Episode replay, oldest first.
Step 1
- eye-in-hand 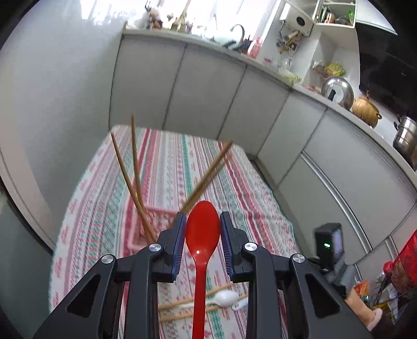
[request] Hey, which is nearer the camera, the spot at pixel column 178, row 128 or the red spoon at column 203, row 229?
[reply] the red spoon at column 203, row 229
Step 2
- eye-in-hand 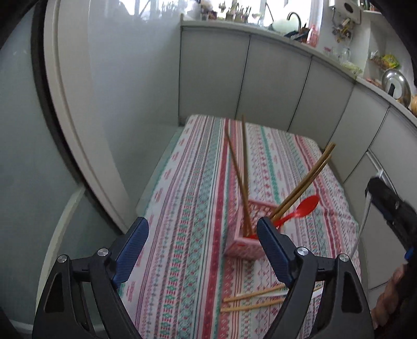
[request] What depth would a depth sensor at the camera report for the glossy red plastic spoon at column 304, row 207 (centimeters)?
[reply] 20.0 centimeters
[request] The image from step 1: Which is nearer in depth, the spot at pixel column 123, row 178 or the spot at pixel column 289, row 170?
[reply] the spot at pixel column 123, row 178
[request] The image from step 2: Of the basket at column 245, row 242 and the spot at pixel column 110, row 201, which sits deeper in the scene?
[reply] the spot at pixel column 110, row 201
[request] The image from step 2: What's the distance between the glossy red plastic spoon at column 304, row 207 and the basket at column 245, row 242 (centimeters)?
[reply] 10.1 centimeters
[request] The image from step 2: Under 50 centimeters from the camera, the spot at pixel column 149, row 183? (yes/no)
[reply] no
